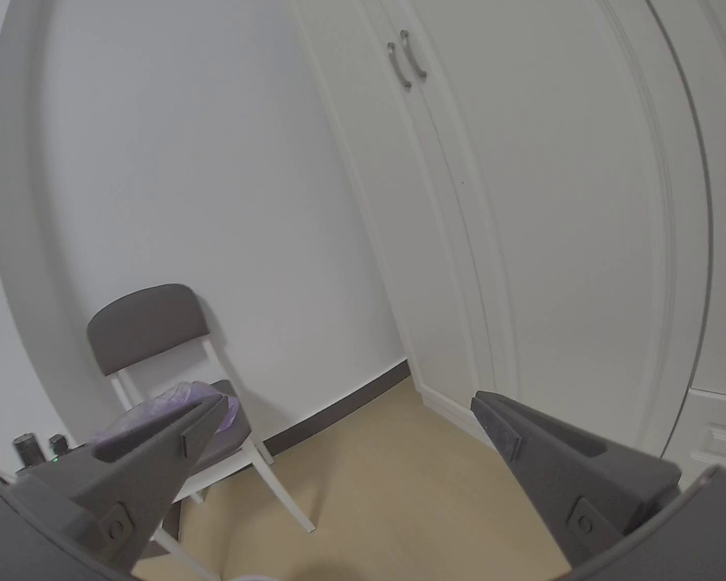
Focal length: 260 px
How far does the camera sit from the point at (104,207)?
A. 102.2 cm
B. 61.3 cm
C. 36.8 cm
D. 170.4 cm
B. 61.3 cm
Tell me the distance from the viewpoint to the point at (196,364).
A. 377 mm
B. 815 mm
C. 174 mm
B. 815 mm
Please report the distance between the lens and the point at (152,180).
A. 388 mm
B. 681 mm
B. 681 mm
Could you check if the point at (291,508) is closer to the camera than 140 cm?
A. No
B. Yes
B. Yes
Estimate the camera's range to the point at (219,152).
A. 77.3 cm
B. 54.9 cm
A. 77.3 cm
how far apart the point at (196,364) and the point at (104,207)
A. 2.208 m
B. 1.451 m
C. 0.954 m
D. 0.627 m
D. 0.627 m
